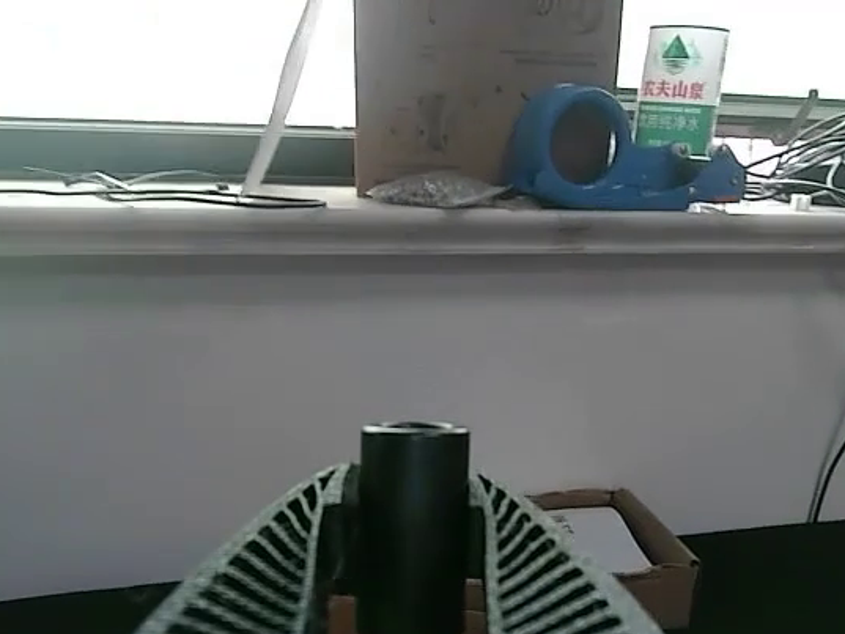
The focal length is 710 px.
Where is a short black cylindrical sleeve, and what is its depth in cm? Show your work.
Location: (413, 537)
Opposite edges: (357, 533), (467, 537)
Span in pixels = sqrt((467 - 357)^2 + (537 - 533)^2) = 110 px
Physical span: about 2.0 cm
Distance from the camera = focal length * physical span / span in pixels = 710 * 2.0 / 110 = 12.9 cm
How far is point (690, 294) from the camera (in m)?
0.527
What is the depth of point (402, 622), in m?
0.126
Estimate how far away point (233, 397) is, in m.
0.493
